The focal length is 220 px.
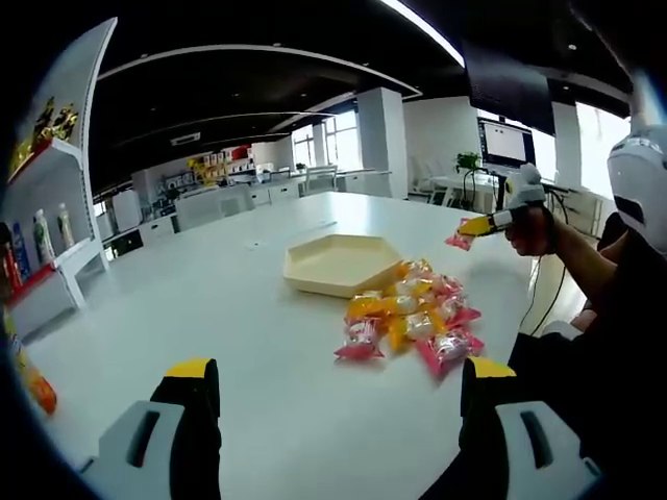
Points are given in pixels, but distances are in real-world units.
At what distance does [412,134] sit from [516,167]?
175.28 inches

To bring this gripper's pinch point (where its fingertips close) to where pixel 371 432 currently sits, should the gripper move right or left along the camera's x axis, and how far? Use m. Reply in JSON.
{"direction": "right", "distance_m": 0.028}

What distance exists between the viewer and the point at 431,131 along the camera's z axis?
402.2 centimetres

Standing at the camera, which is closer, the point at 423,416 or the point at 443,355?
the point at 423,416

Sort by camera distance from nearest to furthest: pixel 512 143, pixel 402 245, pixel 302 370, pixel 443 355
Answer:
pixel 443 355 → pixel 302 370 → pixel 402 245 → pixel 512 143

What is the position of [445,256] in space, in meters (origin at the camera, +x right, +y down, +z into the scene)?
(0.216, 0.009, 0.414)

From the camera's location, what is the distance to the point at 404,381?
6.98 inches

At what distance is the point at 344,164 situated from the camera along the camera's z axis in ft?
17.56

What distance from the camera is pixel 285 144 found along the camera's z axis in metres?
5.69

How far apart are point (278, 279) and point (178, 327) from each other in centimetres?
20.2

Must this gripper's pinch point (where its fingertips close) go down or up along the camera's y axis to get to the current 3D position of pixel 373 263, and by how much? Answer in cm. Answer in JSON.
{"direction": "up", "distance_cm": 3.1}

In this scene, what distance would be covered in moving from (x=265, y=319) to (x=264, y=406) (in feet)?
0.46

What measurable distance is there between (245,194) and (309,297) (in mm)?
1005

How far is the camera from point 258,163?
6.15m

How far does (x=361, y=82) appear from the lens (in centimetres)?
338.8

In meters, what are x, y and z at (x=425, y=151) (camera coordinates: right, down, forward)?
(1.926, -2.263, 4.294)

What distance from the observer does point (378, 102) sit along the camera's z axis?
136.55 inches

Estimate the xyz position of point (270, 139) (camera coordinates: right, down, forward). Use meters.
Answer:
(-2.112, -3.446, 5.811)

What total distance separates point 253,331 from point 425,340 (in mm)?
212

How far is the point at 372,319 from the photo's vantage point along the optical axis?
0.24 meters

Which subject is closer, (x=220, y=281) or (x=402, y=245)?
(x=220, y=281)

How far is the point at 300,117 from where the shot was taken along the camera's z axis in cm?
518.1

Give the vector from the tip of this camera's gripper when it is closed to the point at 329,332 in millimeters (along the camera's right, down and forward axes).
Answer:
(-10, 47, 130)

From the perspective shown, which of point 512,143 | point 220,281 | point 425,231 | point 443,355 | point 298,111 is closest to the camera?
point 443,355

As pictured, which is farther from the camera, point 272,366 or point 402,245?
point 402,245

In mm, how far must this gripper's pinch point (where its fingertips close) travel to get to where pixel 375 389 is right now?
99

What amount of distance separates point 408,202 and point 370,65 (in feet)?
11.19
